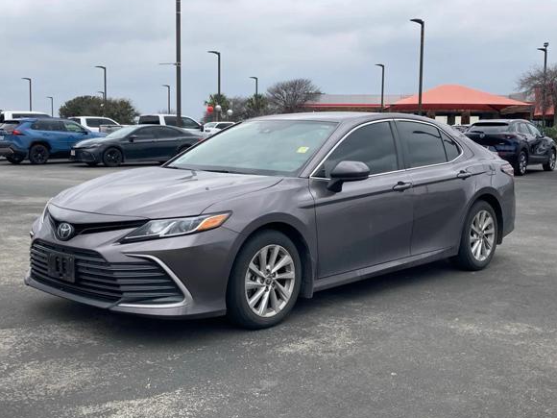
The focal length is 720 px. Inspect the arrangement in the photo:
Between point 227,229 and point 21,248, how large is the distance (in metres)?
4.12

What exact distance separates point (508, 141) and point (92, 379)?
17.9 meters

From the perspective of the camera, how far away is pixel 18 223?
9816mm

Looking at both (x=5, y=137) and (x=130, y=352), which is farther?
(x=5, y=137)

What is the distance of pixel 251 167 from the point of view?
5.51m

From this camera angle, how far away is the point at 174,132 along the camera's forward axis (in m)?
23.9

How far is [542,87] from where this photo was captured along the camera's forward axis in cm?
5406

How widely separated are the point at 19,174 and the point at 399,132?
1558cm

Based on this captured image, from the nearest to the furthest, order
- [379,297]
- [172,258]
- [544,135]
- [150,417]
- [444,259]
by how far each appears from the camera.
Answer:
[150,417], [172,258], [379,297], [444,259], [544,135]

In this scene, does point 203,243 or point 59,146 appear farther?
point 59,146

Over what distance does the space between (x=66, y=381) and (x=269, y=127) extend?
2.96 metres

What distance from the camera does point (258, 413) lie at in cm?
351

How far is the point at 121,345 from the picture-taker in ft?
14.9

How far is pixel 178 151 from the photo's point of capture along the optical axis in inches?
937

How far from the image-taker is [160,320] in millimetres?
4927

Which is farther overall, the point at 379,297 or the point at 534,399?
the point at 379,297

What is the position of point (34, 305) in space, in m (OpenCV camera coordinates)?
(-1.86, 0.73, 5.46)

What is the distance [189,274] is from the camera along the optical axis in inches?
175

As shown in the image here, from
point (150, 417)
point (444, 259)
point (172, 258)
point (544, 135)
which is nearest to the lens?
point (150, 417)

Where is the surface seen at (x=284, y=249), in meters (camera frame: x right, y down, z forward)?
(0.04, 0.28, 4.94)

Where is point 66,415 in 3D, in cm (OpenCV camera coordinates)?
(-103, 100, 347)

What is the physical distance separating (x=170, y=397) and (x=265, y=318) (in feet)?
4.15

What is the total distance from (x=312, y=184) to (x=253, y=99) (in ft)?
244
